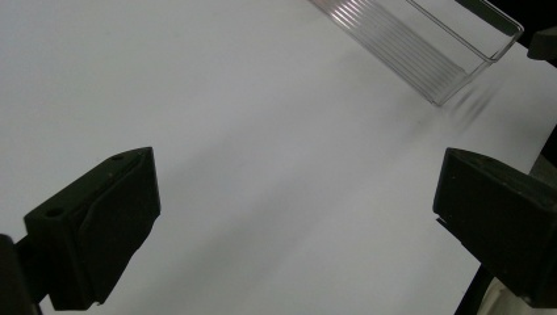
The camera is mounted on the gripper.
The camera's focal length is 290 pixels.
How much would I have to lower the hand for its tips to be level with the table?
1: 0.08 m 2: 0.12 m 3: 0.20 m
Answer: 2: 0.12 m
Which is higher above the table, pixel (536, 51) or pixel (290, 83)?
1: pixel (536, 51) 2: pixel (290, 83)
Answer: 1: pixel (536, 51)
